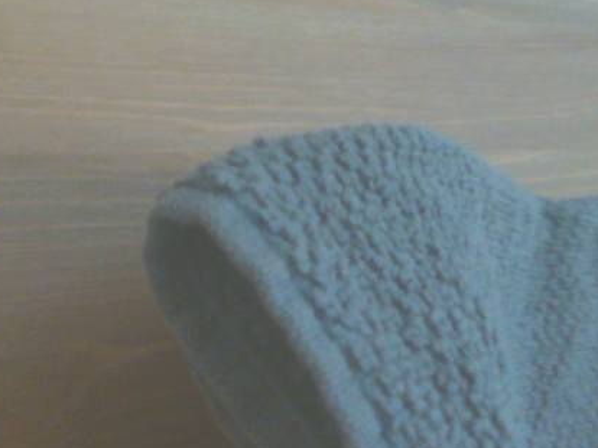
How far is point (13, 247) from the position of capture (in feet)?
0.622

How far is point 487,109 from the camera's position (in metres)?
0.288

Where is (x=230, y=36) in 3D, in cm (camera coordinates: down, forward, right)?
(-5.1, 23.5, -1.9)

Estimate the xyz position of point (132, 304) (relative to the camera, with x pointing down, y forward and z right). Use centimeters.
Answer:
(1.9, 20.2, -3.9)

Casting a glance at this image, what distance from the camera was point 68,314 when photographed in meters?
0.193

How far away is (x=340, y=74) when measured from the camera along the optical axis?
25.4cm

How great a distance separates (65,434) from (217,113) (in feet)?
0.292

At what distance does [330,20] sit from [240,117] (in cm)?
4.7

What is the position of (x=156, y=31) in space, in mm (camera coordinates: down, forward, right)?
(-50, 222, -37)

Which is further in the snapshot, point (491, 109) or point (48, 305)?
point (491, 109)

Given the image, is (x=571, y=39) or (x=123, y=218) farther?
(x=571, y=39)

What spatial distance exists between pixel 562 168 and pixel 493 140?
33 millimetres

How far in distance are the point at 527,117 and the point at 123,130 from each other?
14.9 cm

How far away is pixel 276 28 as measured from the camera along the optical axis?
9.61 inches

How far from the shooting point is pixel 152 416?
20.0 cm

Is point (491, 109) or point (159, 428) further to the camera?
point (491, 109)

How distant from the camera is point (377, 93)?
26.1cm

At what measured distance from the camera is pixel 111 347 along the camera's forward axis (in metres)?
0.198

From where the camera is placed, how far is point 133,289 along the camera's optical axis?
203mm

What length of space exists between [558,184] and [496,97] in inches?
1.47

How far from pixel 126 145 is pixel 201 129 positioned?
0.86 inches
